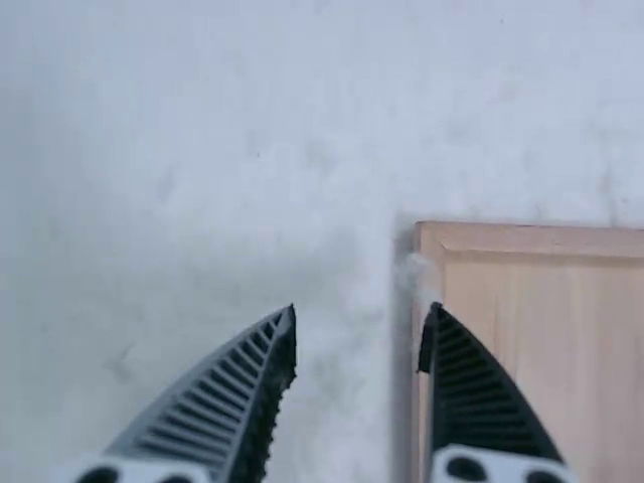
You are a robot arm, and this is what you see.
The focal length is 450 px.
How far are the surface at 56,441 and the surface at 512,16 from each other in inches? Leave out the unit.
8.5
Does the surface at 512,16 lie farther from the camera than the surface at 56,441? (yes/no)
yes
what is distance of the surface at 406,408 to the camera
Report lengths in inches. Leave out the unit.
6.0
